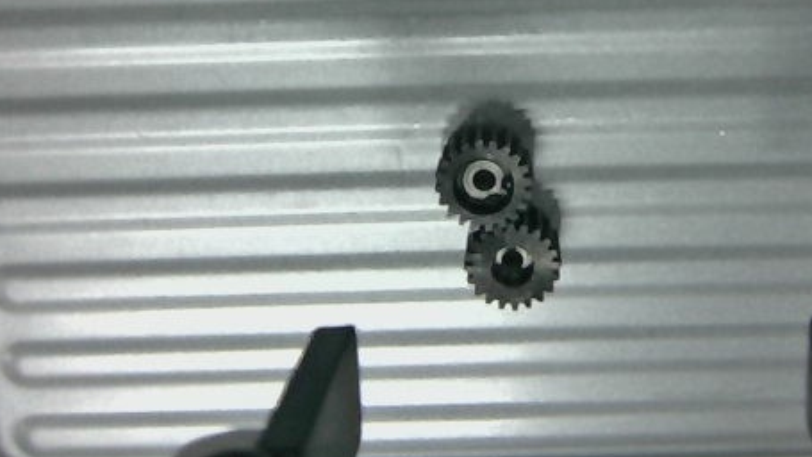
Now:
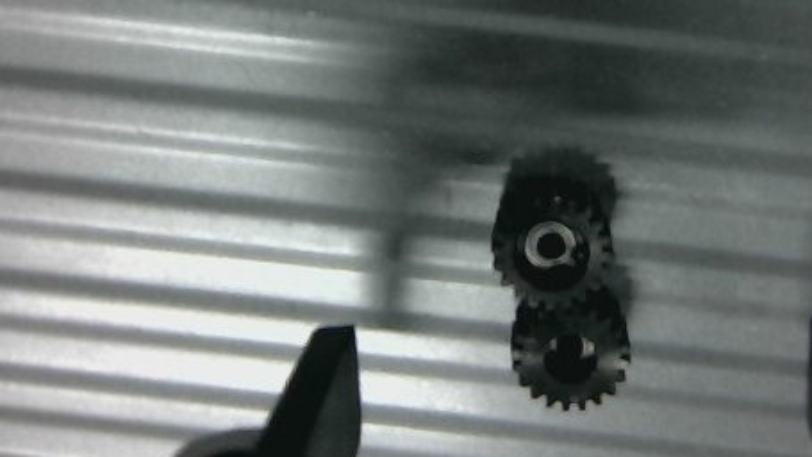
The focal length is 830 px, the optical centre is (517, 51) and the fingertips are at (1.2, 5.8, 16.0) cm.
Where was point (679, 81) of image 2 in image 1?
[570, 34]
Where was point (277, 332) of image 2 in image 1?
[278, 284]
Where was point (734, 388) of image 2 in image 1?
[655, 276]
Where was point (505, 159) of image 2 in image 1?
[441, 117]
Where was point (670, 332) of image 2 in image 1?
[596, 238]
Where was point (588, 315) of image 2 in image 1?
[519, 229]
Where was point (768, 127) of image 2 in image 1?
[648, 61]
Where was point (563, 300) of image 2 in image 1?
[498, 221]
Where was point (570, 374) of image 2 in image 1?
[514, 280]
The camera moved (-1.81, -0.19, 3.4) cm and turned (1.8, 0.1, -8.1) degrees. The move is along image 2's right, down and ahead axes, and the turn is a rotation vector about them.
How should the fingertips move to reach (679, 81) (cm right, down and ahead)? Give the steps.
Match in image 1: (570, 34)
Lens distortion: small
Without the rotation = (570, 34) rotated by (-1.8, -0.1, 8.1) degrees = (569, 68)
Disparity in x = 569 - 679 = -110 px
Pixels from centre = 569 - 517 = 52 px
Depth = (focal length * move right - pixels from centre * move ahead) / disparity = (830 * (-1.81) - 52 * 3.4) / (-110) = (-1502.3 - 176.8) / (-110) = -1679.1 / (-110) = 15.3 cm
Right of the camera = (x - centre x) * depth / focal length = (679 - 517) * 15.3 / 830 = 3.0 cm
Down from the camera = (y - centre y) * depth / focal length = (81 - 51) * 15.3 / 830 = 0.6 cm
From the fingertips = (right, down, depth) - fingertips = (3.0, 0.6, 15.3) - (1.2, 5.8, 16.0) = (1.8, -5.2, -0.7) cm
Between the fingers? no
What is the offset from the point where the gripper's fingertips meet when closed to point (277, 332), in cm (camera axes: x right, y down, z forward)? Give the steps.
Match in image 1: (278, 284)
Lens distortion: small
Without the rotation = (278, 284) rotated by (-1.8, -0.1, 8.1) degrees = (242, 276)
Disparity in y = 276 - 332 = -56 px
Pixels from centre = 276 - 51 = 225 px
Depth = (focal length * move down - pixels from centre * move ahead) / disparity = (830 * (-0.19) - 225 * 3.4) / (-56) = (-157.7 - 765) / (-56) = -922.7 / (-56) = 16.5 cm
Right of the camera = (x - centre x) * depth / focal length = (277 - 517) * 16.5 / 830 = -4.8 cm
Down from the camera = (y - centre y) * depth / focal length = (332 - 51) * 16.5 / 830 = 5.6 cm
From the fingertips = (right, down, depth) - fingertips = (-4.8, 5.6, 16.5) - (1.2, 5.8, 16.0) = (-6.0, -0.2, 0.5) cm
Between the fingers? no
